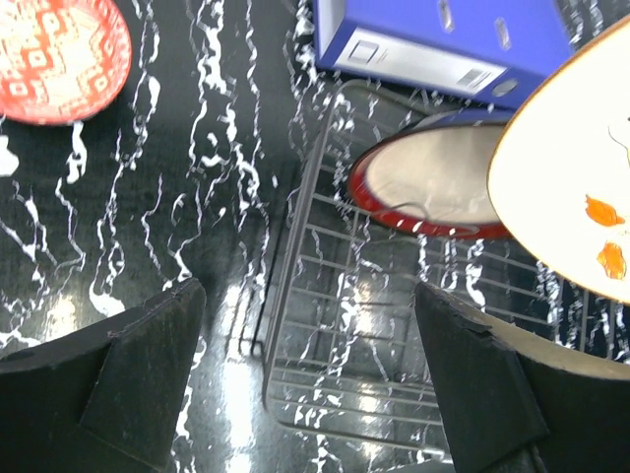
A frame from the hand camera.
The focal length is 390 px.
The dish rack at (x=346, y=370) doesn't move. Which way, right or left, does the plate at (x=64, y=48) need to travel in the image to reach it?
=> right
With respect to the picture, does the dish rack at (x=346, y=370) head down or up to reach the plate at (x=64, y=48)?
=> up
